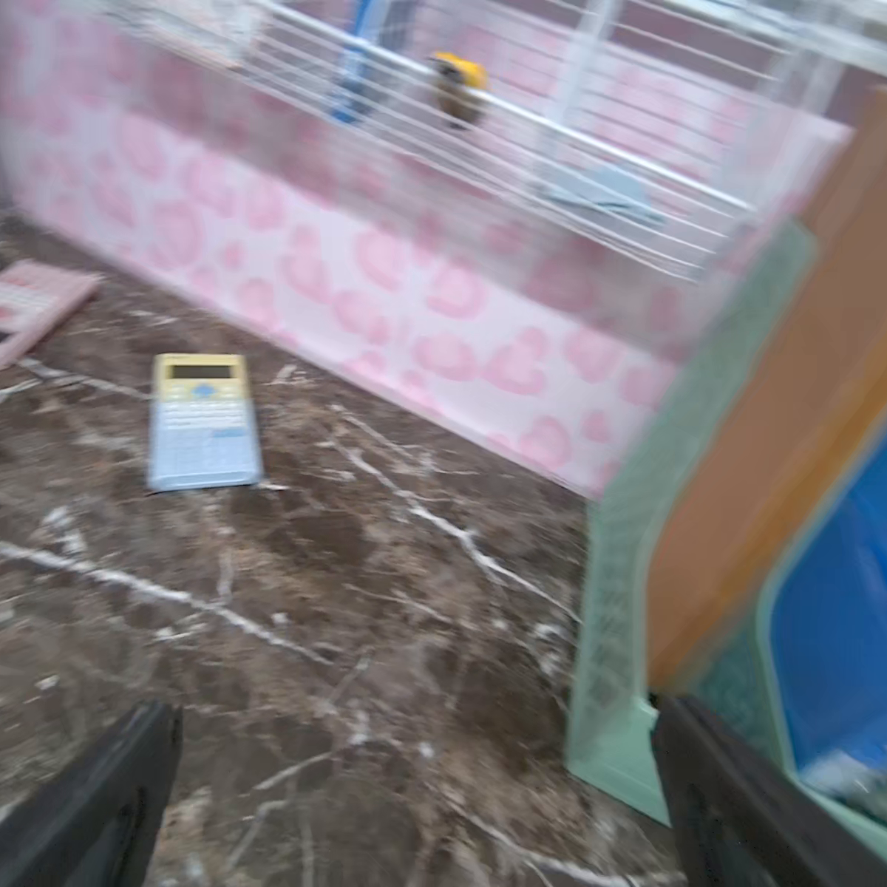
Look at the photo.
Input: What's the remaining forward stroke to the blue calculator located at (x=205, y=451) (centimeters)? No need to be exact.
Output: 31 cm
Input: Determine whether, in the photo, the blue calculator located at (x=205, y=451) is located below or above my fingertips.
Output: above
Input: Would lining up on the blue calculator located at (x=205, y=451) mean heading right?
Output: no
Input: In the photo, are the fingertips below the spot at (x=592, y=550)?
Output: yes
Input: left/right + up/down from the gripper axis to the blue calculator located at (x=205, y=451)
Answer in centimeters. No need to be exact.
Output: left by 17 cm, down by 10 cm
